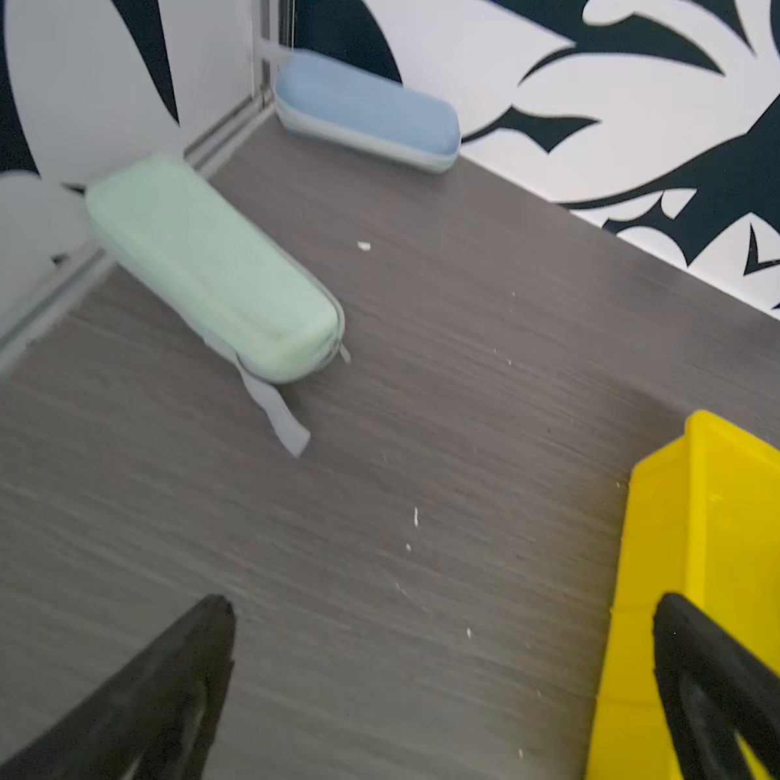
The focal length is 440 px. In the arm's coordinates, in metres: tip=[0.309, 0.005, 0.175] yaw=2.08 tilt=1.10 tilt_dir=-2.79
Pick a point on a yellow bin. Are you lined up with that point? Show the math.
Yellow bin: at (744, 534)
Going straight down, the gripper lands at: (330, 672)
Error right in the picture ~ 0.299 m
Error up in the picture ~ 0.084 m
Picture right, in the arm's axes = (cos(yaw), sin(yaw)) = (cos(2.08), sin(2.08)) = (-0.487, 0.873)
Picture up, in the arm's axes = (-sin(yaw), cos(yaw)) = (-0.873, -0.487)
Move = error right * picture right + error up * picture up = 0.299 * (-0.487, 0.873) + 0.084 * (-0.873, -0.487) = (-0.219, 0.220) m
Goal = tip + move = (0.309, 0.005) + (-0.219, 0.220) = (0.090, 0.225) m
Length of the move = sqrt((-0.219)**2 + 0.220**2) = 0.310 m
Lined up (within 0.02 m)? 0.310 >= 0.02, so no
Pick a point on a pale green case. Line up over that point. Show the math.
Pale green case: at (255, 304)
Going straight down, the gripper lands at: (330, 672)
Error right in the picture ~ -0.073 m
Error up in the picture ~ 0.176 m
Picture right, in the arm's axes = (cos(yaw), sin(yaw)) = (cos(2.08), sin(2.08)) = (-0.487, 0.873)
Picture up, in the arm's axes = (-sin(yaw), cos(yaw)) = (-0.873, -0.487)
Move = error right * picture right + error up * picture up = -0.073 * (-0.487, 0.873) + 0.176 * (-0.873, -0.487) = (-0.118, -0.149) m
Goal = tip + move = (0.309, 0.005) + (-0.118, -0.149) = (0.191, -0.144) m
Length of the move = sqrt((-0.118)**2 + (-0.149)**2) = 0.190 m
Already lined up (within 0.02 m)? 0.190 >= 0.02, so no
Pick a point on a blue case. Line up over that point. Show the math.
Blue case: at (341, 104)
Going straight down, the gripper lands at: (330, 672)
Error right in the picture ~ -0.049 m (measured in the arm's xy plane; from this camera angle, the point appears right of the landing spot)
Error up in the picture ~ 0.411 m
Picture right, in the arm's axes = (cos(yaw), sin(yaw)) = (cos(2.08), sin(2.08)) = (-0.487, 0.873)
Picture up, in the arm's axes = (-sin(yaw), cos(yaw)) = (-0.873, -0.487)
Move = error right * picture right + error up * picture up = -0.049 * (-0.487, 0.873) + 0.411 * (-0.873, -0.487) = (-0.335, -0.243) m
Goal = tip + move = (0.309, 0.005) + (-0.335, -0.243) = (-0.026, -0.238) m
Length of the move = sqrt((-0.335)**2 + (-0.243)**2) = 0.414 m
Already lined up (within 0.02 m)? 0.414 >= 0.02, so no
